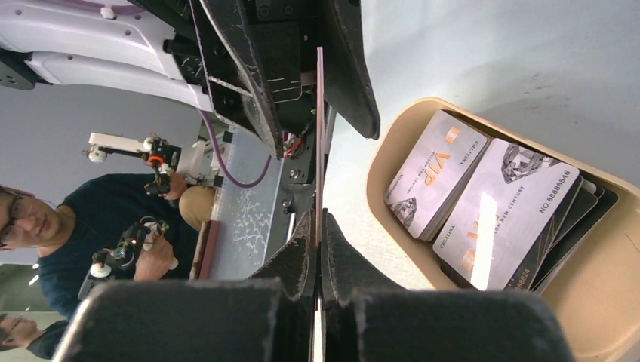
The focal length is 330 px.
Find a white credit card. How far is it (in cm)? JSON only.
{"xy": [521, 181], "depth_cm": 18.5}
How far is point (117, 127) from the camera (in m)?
1.893
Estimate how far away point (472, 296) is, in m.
0.032
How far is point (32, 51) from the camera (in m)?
0.335
